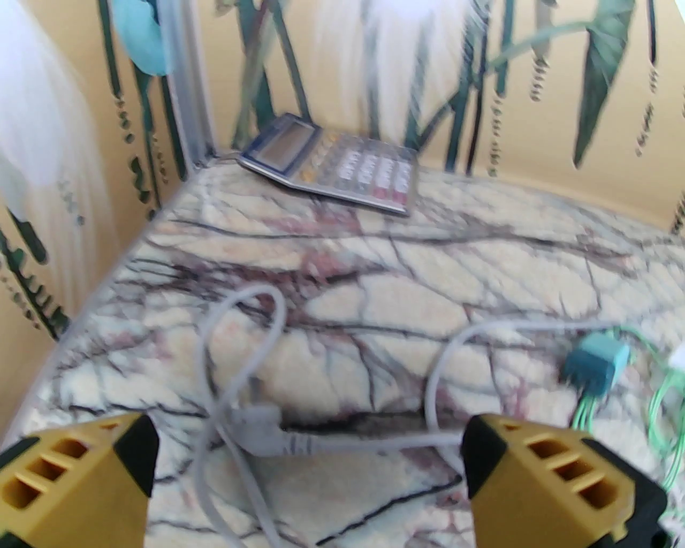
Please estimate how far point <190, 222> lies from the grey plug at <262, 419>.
22.6cm
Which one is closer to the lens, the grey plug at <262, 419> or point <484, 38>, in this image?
The grey plug at <262, 419>
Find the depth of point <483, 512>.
7.0cm
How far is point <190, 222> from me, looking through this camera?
33.6cm
